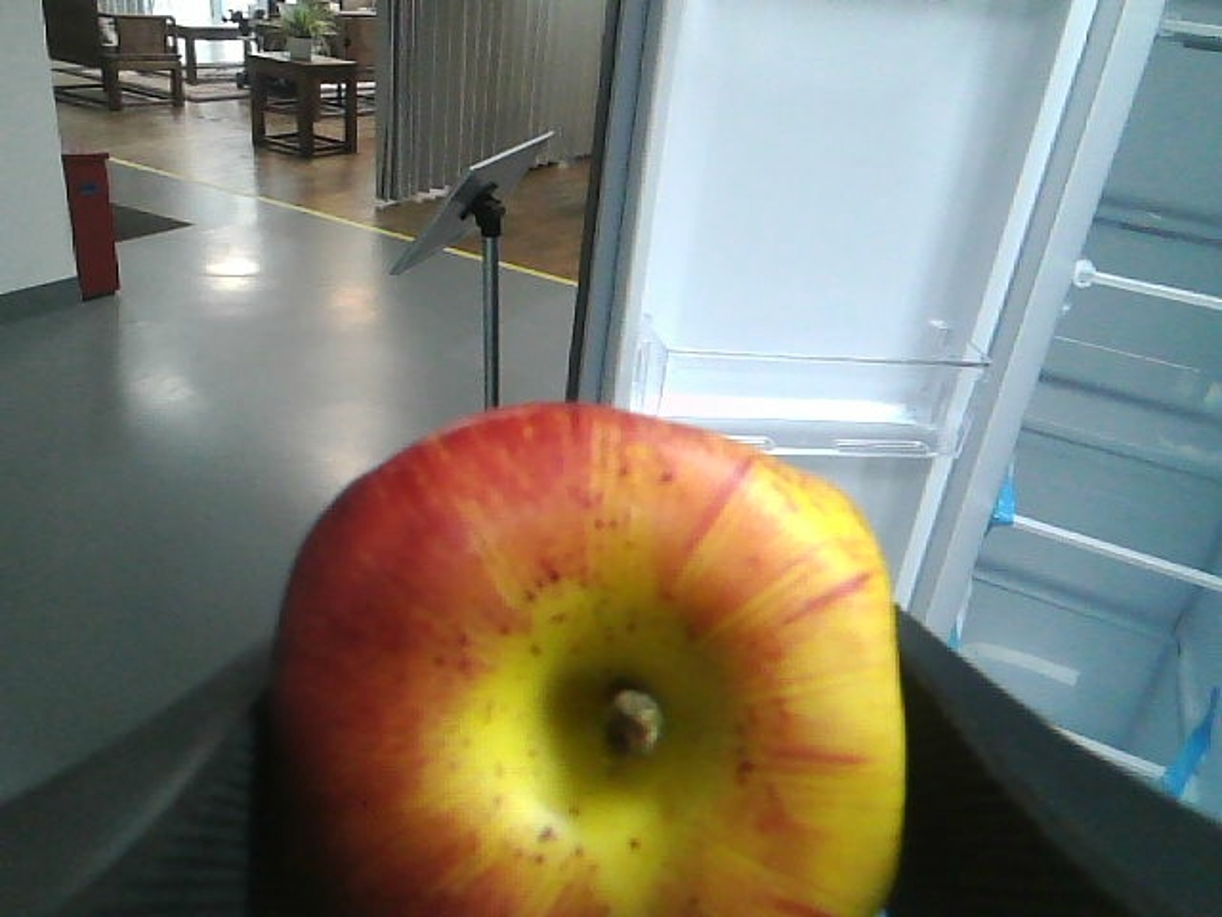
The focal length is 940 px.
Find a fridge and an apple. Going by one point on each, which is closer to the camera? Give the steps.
Fridge: at (905, 237), depth ≈ 76.1 cm
Apple: at (587, 673), depth ≈ 9.2 cm
Compare the depths: 9.2 < 76.1
Closer to the camera: apple
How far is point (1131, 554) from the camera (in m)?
1.045
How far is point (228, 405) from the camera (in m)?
3.064
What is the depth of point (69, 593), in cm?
216.5
